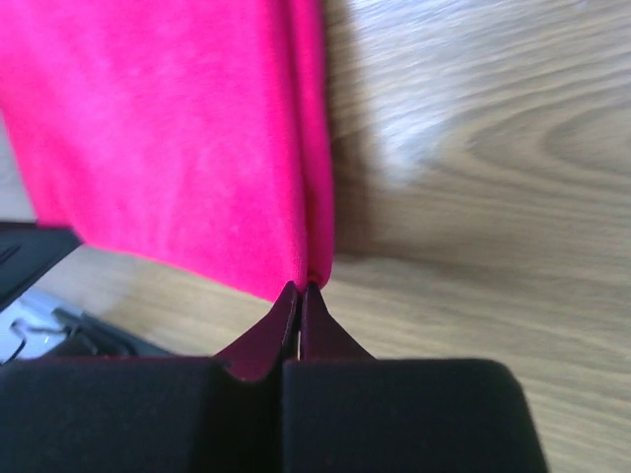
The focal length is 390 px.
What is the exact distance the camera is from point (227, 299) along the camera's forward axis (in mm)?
248

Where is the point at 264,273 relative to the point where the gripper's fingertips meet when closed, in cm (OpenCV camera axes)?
(-1.7, -0.5, 1.9)

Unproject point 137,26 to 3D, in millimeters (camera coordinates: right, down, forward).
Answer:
(-73, -86, 155)

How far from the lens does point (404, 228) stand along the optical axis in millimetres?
144

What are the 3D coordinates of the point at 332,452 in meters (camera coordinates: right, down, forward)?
(0.001, 0.016, 0.029)

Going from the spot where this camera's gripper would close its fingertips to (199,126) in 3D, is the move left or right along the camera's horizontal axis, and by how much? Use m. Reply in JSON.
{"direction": "left", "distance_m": 0.043}

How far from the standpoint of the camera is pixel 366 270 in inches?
6.54

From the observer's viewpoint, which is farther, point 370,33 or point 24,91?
point 24,91

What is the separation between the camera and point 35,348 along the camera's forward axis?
0.507m

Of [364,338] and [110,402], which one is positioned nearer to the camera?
[110,402]

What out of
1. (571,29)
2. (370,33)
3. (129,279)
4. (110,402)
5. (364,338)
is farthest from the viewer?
(129,279)

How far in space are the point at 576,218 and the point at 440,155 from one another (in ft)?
0.140

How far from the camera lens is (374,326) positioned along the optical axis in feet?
0.598

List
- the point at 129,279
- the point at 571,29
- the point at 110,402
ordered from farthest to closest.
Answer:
the point at 129,279
the point at 571,29
the point at 110,402

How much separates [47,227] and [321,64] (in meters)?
0.228

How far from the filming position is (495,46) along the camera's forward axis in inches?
3.90

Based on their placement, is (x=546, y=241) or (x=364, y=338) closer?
(x=546, y=241)

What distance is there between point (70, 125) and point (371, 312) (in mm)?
196

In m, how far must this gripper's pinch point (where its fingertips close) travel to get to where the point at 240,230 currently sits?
0.042

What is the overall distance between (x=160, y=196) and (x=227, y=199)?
1.94 inches

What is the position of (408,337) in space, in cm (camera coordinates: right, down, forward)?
(4.1, 4.4, 17.3)

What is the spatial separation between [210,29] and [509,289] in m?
0.139

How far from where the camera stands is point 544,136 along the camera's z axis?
0.103 m

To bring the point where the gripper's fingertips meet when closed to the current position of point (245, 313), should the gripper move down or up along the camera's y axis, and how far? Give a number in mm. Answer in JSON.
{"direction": "down", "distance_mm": 28}

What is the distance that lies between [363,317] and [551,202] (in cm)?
9.8

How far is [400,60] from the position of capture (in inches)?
4.48

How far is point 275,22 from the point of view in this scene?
4.78 inches
